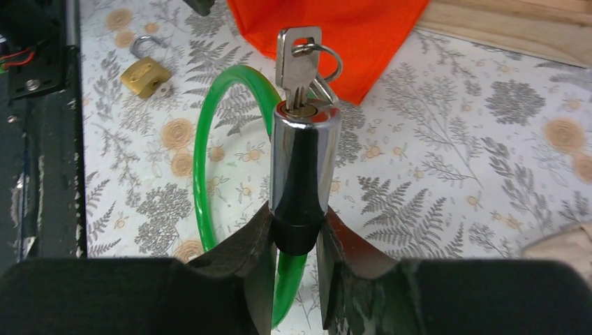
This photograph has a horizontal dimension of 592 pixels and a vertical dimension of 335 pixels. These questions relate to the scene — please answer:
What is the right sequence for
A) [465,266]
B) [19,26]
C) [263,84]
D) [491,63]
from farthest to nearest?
[19,26] → [491,63] → [263,84] → [465,266]

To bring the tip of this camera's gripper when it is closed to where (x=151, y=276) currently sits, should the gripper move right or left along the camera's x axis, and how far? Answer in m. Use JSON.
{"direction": "left", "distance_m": 0.016}

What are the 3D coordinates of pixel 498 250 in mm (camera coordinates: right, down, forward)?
(191, 77, 286)

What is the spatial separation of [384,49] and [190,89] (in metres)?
0.242

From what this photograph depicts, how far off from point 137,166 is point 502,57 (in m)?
0.448

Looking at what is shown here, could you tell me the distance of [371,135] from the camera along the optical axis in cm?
33.5

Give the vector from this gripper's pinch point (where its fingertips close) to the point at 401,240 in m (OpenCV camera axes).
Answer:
(0.101, 0.050, 0.147)

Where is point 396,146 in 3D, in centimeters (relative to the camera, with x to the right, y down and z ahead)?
(10.6, -2.6, 32.9)

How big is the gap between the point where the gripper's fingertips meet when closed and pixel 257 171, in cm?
18.8

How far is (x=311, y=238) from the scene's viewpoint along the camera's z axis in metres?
0.113

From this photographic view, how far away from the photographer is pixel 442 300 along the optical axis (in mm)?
32

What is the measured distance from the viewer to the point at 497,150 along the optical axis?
1.046 ft

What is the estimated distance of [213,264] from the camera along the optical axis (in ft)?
0.241

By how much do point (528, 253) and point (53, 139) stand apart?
1.718 feet

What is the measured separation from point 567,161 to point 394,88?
19.3 centimetres

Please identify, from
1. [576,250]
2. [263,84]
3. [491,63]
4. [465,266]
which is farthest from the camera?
[491,63]

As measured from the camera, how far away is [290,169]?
9.7 cm

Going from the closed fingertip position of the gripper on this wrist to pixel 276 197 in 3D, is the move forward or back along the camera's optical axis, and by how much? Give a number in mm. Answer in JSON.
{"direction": "back", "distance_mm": 44}

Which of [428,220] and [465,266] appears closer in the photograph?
[465,266]

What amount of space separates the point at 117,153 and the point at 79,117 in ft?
0.264

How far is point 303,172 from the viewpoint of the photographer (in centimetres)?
9.7

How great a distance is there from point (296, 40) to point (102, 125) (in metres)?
0.368

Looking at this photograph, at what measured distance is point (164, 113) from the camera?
0.365 m

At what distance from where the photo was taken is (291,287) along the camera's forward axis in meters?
0.133

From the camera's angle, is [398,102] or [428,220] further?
[398,102]

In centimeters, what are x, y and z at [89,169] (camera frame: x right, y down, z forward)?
(-24.3, -0.1, 34.7)
